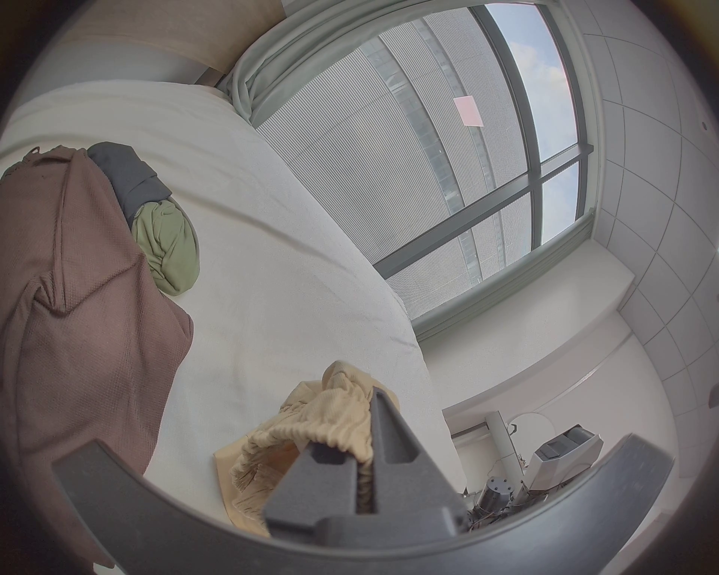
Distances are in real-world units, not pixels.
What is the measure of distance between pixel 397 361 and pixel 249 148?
3.375 feet

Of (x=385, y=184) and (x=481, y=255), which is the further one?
(x=481, y=255)

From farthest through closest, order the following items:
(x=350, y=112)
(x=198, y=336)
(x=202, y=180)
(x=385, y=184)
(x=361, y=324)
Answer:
(x=385, y=184), (x=350, y=112), (x=361, y=324), (x=202, y=180), (x=198, y=336)

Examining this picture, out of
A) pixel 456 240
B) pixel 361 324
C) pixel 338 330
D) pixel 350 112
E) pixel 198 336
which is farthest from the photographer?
pixel 456 240

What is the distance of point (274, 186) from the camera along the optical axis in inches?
23.84

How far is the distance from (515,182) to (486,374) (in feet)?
5.732

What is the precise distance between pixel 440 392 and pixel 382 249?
1510 millimetres

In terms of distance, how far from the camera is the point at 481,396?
158.7cm

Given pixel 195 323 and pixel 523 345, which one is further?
pixel 523 345

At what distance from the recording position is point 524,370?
1.414 metres

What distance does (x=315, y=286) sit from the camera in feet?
1.718

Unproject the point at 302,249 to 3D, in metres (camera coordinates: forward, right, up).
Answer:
(0.554, -0.168, 0.112)

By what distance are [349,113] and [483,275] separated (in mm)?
1795

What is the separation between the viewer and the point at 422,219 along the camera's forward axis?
1.383 m

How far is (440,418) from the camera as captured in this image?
0.888 metres

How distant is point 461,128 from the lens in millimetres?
950

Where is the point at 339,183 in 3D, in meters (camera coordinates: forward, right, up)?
(1.105, -0.120, 0.645)

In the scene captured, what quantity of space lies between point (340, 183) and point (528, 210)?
167.5 centimetres

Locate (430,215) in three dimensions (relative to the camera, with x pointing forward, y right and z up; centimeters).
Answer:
(136.6, 54.2, 55.1)

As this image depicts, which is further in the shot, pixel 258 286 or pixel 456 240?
pixel 456 240

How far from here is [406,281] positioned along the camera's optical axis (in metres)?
1.625

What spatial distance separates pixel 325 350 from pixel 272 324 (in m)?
0.143

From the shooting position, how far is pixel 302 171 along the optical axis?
1010mm
